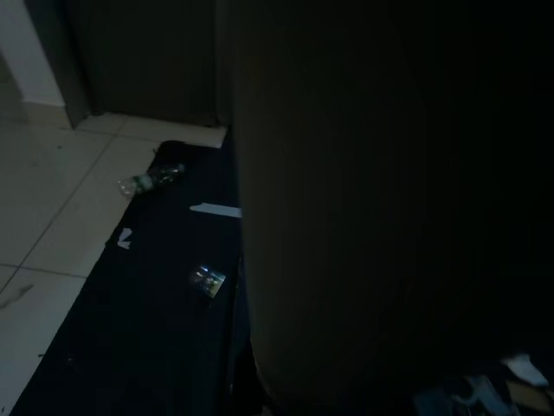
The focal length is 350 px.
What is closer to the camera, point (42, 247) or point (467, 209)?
point (467, 209)

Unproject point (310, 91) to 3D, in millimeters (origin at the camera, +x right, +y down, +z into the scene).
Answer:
(4, -14, 41)

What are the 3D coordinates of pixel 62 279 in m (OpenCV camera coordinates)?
(-0.525, 0.172, 0.841)

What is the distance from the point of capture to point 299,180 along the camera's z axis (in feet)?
0.151

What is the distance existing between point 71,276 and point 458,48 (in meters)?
0.983

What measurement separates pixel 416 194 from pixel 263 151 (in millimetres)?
20

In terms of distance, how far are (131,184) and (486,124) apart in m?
1.050

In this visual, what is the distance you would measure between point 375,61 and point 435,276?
29 millimetres

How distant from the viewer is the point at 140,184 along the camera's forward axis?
3.252 ft

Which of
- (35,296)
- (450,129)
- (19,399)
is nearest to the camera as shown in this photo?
(450,129)

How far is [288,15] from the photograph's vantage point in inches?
1.55

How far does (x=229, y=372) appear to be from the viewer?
0.062 meters

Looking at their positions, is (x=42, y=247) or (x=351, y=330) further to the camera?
(x=42, y=247)

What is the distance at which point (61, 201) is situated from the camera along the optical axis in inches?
38.89

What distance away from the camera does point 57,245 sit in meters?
0.899

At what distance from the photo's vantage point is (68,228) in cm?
93.3

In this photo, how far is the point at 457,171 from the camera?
4.1cm

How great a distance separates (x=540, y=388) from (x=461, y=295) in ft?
2.984

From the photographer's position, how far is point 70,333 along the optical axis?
2.499ft

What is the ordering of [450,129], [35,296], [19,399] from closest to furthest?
[450,129] < [19,399] < [35,296]

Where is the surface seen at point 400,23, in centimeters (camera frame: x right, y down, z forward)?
(1.3, -2.0, 3.8)

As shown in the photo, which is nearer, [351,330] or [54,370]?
[351,330]
